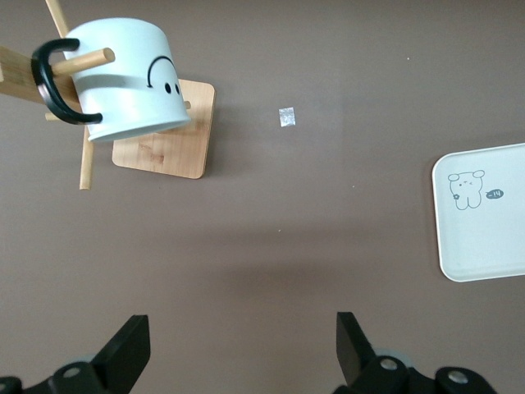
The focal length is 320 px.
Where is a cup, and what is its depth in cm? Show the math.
Position in the image: (130, 96)
Endpoints: (44, 99), (173, 62)
Size in pixels = sqrt((173 - 44)^2 + (99 - 62)^2) = 134 px
True size: about 10.4 cm
Depth = focal length * true size / size in pixels = 320 * 10.4 / 134 = 24.8 cm
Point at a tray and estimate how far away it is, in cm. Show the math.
Position in the image: (478, 184)
Endpoints: (477, 150), (488, 278)
Size in pixels = sqrt((488 - 477)^2 + (278 - 150)^2) = 128 px
True size: about 21.7 cm
Depth = focal length * true size / size in pixels = 320 * 21.7 / 128 = 54.2 cm
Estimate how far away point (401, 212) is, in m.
0.535
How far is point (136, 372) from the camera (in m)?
0.135
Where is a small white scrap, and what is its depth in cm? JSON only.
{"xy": [287, 115], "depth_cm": 52.9}
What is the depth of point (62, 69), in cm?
22.2
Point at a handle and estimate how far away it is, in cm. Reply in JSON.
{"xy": [43, 73], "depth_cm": 21.5}
